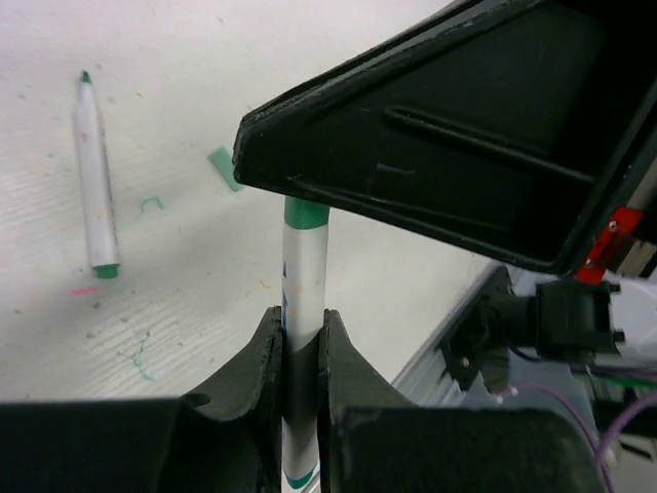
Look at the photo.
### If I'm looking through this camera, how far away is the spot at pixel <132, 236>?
Roughly 22.7 centimeters.

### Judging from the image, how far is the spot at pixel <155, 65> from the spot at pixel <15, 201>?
Best guess: 11.6 centimeters.

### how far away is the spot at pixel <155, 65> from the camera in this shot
Around 24.8 centimeters.

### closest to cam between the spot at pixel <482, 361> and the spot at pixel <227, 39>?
That would be the spot at pixel <227, 39>.

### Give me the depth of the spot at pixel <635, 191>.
About 9.0 centimeters from the camera.

